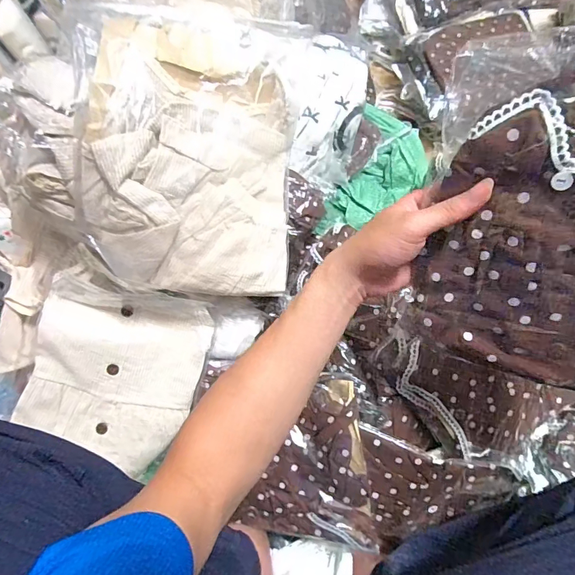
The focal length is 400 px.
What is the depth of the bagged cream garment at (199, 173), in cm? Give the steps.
Opposite edges: (181, 22), (181, 292)
True span: about 31.6 cm
Span in pixels = 292 - 22 = 270 px
Depth = focal length * true span / span in pixels = 400 * 31.6 / 270 = 46.8 cm
